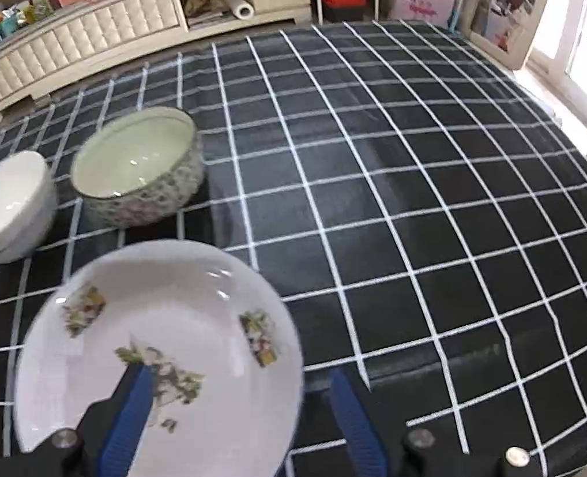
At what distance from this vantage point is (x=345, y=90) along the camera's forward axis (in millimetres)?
351

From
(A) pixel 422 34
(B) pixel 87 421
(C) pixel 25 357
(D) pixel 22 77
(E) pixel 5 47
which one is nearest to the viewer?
(B) pixel 87 421

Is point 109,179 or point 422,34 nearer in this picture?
point 109,179

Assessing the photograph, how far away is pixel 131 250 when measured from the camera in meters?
0.203

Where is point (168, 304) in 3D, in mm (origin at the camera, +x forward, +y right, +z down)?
(206, -77, 40)

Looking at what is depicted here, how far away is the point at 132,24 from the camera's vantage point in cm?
122.0

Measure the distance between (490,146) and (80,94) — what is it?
1.708ft

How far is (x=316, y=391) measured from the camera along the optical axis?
0.183 metres

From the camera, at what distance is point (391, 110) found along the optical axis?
32.8 cm

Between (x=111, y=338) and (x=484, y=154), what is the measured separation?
0.342 meters

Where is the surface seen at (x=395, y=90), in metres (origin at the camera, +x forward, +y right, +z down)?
(0.350, 0.115, -0.161)

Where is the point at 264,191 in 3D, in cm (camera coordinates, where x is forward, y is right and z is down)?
(27.1, -2.2, -3.7)

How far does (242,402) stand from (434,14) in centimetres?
176.5

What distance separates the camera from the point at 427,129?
31.0cm

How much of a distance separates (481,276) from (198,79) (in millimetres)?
365

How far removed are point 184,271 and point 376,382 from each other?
131mm

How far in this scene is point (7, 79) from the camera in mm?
1121

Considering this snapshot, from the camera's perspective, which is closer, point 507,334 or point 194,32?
point 507,334

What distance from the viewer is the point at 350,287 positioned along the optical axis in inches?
8.67

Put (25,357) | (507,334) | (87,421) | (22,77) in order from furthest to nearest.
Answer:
(22,77), (507,334), (25,357), (87,421)

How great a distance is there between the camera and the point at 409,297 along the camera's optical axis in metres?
0.214

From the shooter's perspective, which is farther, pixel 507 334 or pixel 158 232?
pixel 158 232

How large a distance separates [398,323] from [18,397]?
0.778 feet
